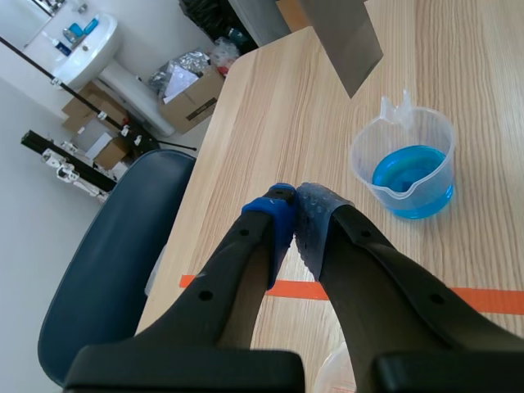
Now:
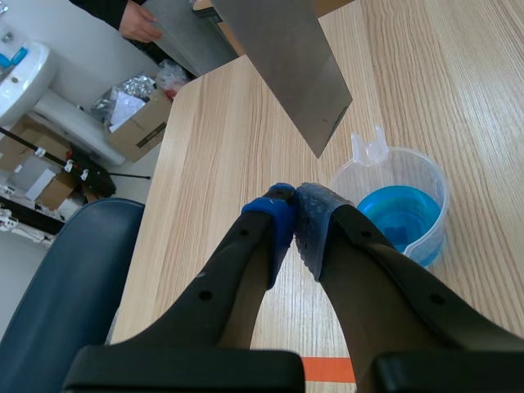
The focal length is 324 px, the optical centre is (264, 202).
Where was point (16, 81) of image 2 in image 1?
[86, 49]
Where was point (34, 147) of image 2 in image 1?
[98, 110]
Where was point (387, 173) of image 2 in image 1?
[409, 131]
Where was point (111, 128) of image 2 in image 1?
[165, 100]
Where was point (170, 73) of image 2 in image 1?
[224, 50]
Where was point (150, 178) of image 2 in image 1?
[196, 149]
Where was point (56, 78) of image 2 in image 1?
[121, 49]
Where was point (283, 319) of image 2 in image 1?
hidden
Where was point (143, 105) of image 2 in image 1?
[196, 79]
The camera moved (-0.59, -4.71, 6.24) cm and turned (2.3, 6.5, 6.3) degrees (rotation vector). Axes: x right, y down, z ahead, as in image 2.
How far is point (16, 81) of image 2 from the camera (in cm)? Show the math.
Match in image 1: (86, 49)
Lens distortion: small
Corrected for the turn = (86, 49) rotated by (-2.3, -6.5, -6.3) degrees = (22, 77)
Disparity in x = 22 - 16 = 6 px, too small to triangulate
Depth ≈ 178.3 cm
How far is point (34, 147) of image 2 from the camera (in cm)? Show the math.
Match in image 1: (98, 110)
Lens distortion: small
Corrected for the turn = (98, 110) rotated by (-2.3, -6.5, -6.3) degrees = (41, 140)
Disparity in x = 41 - 34 = 7 px, too small to triangulate
Depth ≈ 154.8 cm
